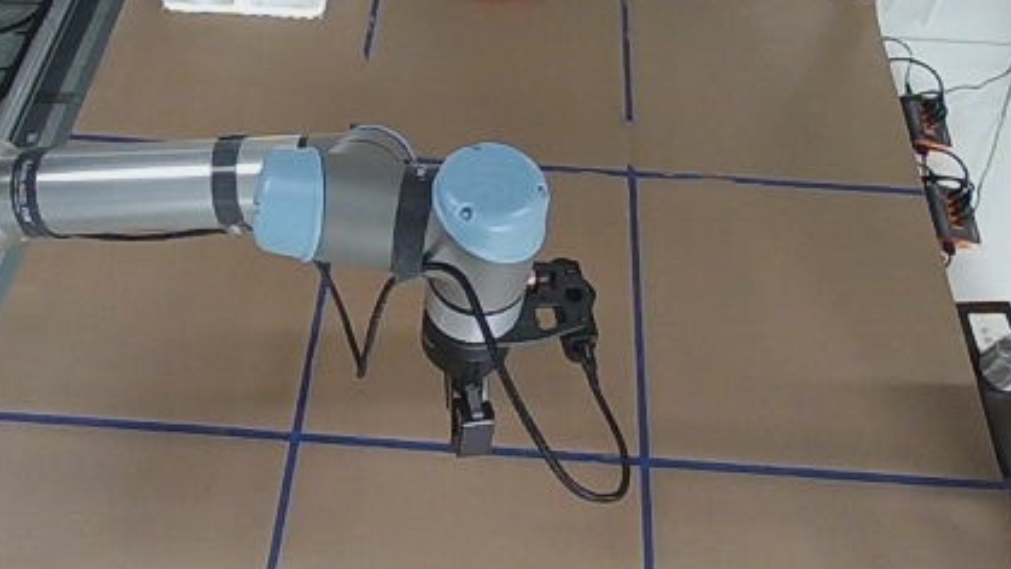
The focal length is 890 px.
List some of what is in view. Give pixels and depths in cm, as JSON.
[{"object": "metal cup", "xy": [1009, 362], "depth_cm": 108.6}]
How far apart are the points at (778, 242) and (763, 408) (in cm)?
23.8
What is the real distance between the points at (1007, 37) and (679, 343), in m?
0.926
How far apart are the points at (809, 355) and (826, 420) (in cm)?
8.3
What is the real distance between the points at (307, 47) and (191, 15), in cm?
20.0
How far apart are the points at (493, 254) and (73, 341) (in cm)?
73.1
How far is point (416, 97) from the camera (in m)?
1.316
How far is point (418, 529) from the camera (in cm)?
96.1
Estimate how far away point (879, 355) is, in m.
1.082
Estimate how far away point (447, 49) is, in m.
1.369
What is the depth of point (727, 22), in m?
1.406
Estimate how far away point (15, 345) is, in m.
1.087
